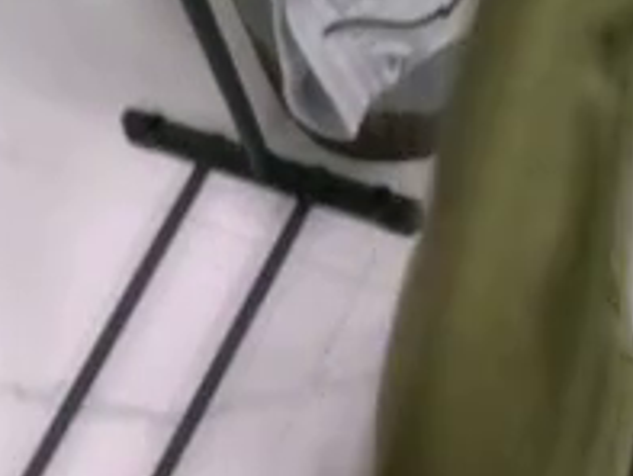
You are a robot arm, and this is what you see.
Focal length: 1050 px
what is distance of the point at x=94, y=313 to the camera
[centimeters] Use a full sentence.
The depth of the point at x=94, y=313 is 124.4 cm.
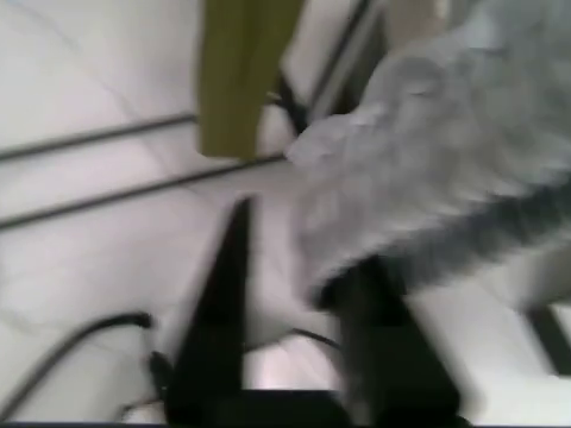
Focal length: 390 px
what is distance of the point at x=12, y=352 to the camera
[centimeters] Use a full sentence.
The depth of the point at x=12, y=352 is 61.0 cm.
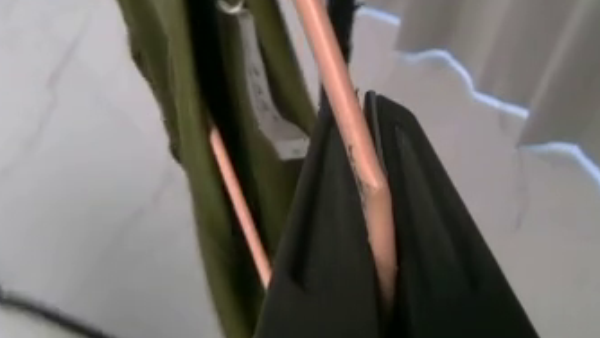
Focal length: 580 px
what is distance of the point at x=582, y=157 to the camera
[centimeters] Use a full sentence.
The depth of the point at x=582, y=157 is 133.4 cm.
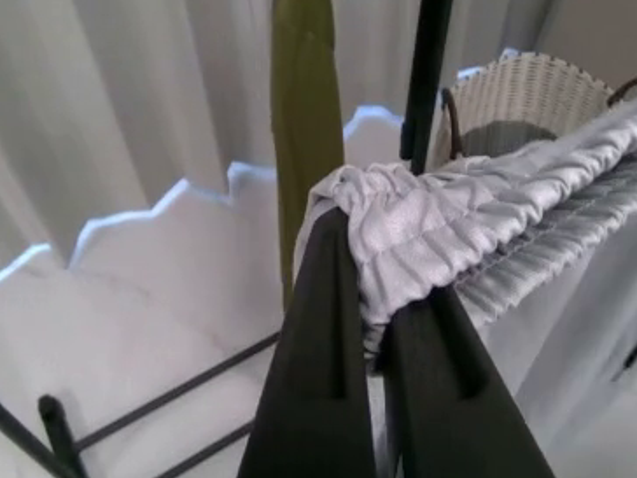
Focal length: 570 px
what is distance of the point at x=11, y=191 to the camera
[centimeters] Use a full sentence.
The depth of the point at x=11, y=191 is 120.1 cm.
